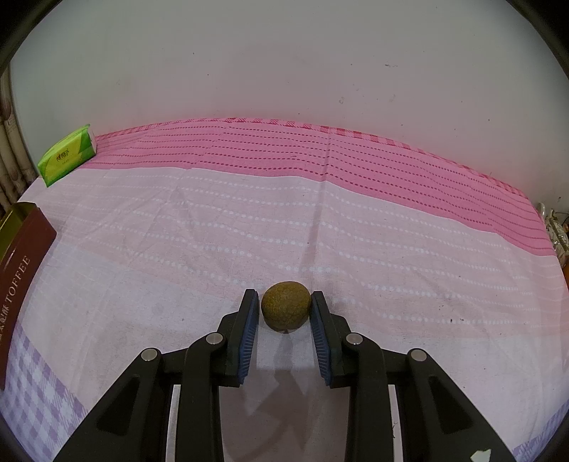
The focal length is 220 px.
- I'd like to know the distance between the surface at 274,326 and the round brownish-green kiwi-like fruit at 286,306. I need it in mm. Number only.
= 15
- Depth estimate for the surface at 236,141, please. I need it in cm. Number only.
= 25.6
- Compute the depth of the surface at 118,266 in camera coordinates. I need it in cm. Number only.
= 13.6
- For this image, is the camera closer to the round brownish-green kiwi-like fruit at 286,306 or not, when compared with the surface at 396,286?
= yes
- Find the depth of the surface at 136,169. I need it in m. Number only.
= 0.225
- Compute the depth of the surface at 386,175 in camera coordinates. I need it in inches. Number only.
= 8.5
